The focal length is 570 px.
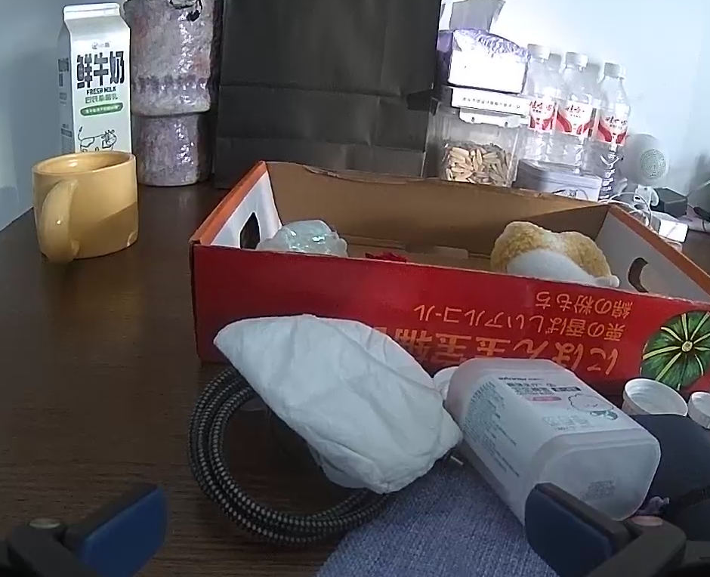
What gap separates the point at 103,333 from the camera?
0.335 m

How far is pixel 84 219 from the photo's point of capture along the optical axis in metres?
0.425

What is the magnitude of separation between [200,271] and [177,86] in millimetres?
428

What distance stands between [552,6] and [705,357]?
0.614m

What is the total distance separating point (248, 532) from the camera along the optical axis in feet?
0.670

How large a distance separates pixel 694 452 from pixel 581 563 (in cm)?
17.1

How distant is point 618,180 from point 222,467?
30.88 inches

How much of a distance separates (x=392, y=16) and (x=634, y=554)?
25.74 inches

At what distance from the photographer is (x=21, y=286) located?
39.0 cm

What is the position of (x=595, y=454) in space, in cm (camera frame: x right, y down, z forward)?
(9.0, 6.0, 19.0)

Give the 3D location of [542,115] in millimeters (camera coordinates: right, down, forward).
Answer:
(261, -246, 737)

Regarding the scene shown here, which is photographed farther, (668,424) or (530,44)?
(530,44)

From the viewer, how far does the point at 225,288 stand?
0.285 m

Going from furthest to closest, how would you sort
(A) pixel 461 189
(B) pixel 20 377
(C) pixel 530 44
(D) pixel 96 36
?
(C) pixel 530 44
(D) pixel 96 36
(A) pixel 461 189
(B) pixel 20 377

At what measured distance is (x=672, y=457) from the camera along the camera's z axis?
21.9cm

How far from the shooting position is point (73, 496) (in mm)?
207

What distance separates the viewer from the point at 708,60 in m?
0.750

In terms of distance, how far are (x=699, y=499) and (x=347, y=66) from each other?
0.589 m

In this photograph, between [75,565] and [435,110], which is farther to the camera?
[435,110]

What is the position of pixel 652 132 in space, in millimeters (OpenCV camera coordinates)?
(479, -264, 801)

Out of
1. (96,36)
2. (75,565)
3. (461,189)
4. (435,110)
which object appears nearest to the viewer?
(75,565)

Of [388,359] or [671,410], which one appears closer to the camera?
[388,359]

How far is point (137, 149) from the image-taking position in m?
0.663
